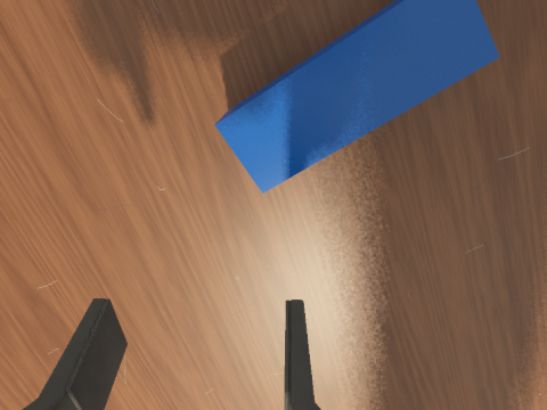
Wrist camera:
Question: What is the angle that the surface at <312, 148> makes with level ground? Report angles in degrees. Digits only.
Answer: 0

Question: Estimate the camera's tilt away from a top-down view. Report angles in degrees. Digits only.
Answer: 25

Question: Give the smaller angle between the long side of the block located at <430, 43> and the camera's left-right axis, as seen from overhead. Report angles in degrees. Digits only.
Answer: 33

